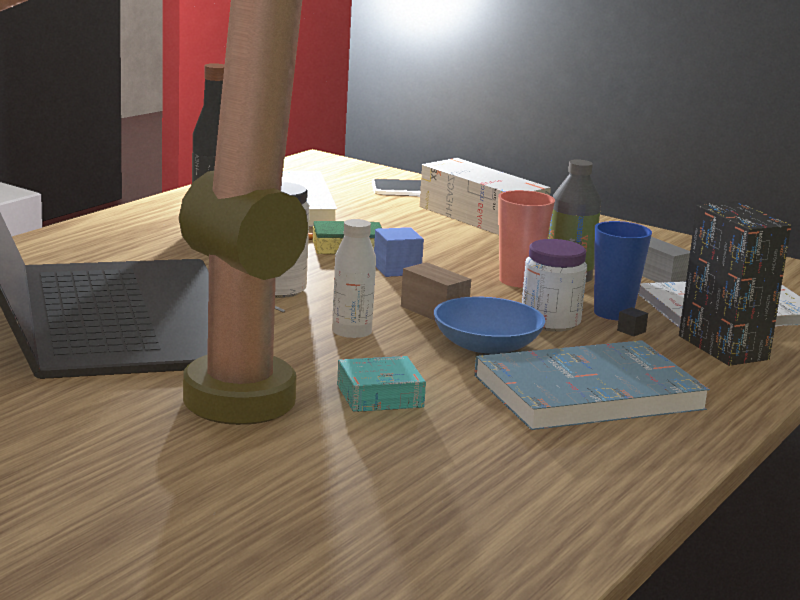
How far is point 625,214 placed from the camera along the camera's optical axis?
2.251 m

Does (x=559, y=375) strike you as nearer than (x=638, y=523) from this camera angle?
No

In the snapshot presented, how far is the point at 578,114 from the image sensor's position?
225.1cm

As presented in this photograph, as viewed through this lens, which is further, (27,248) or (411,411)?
(27,248)

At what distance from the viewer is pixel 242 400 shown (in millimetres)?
1367

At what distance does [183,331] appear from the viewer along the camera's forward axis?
156.8cm

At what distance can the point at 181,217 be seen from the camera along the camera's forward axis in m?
1.363

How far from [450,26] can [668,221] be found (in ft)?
1.598

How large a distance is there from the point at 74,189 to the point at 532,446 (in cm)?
318.6

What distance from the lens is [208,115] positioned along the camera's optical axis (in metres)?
1.876

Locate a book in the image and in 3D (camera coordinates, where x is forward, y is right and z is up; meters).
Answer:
(589,384), at (1.465, 0.196, -0.088)

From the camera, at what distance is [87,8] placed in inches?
164.73

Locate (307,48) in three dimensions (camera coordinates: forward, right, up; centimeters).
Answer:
(312.4, -20.4, 55.5)

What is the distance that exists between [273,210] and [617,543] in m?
0.437

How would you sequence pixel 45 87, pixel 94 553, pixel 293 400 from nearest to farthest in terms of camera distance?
pixel 94 553 < pixel 293 400 < pixel 45 87

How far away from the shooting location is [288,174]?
7.067 feet

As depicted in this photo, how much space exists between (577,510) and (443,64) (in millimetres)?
1254

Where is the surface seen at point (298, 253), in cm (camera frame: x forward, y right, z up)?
(136.1, -9.8, 4.5)

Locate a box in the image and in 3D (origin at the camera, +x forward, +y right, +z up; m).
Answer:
(469,191), at (2.041, 0.100, 0.157)
